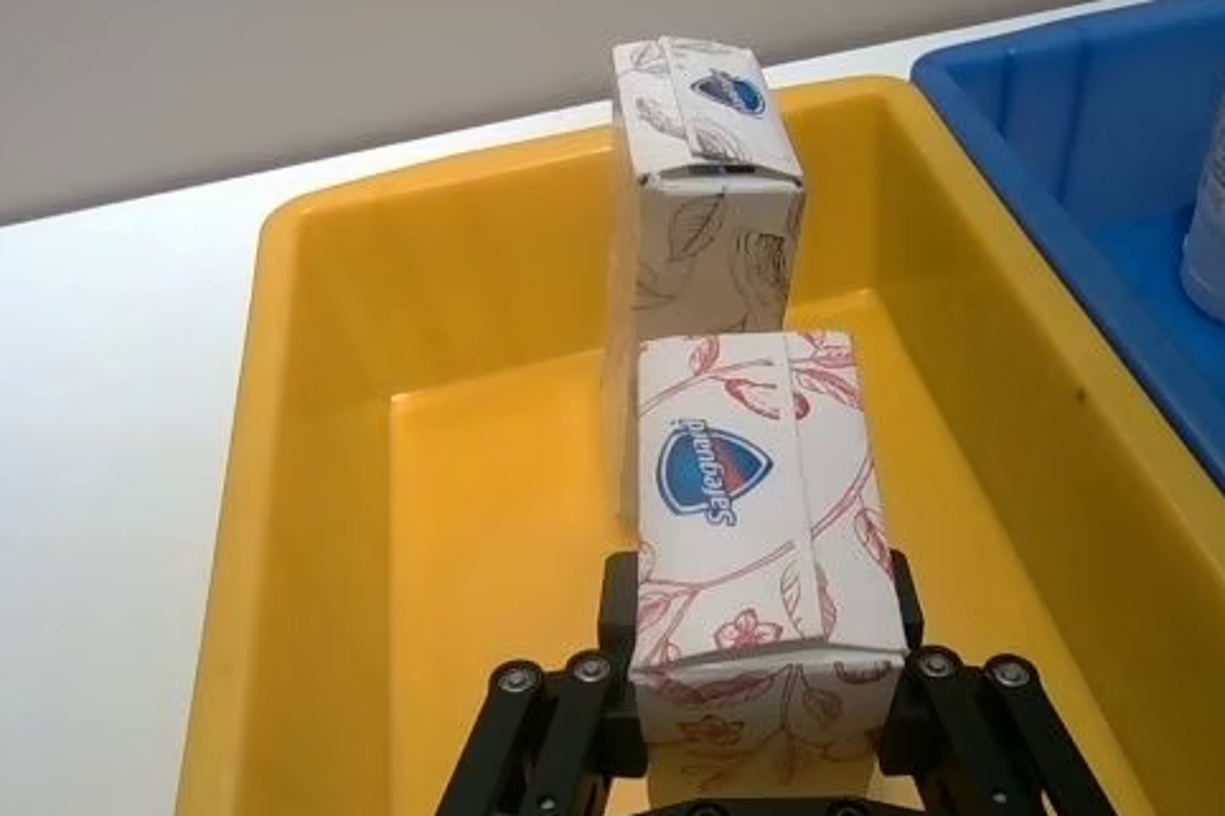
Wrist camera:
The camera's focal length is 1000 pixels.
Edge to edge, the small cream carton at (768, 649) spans 37 mm.
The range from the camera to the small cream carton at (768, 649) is 142 mm.
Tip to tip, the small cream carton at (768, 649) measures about 72 mm.
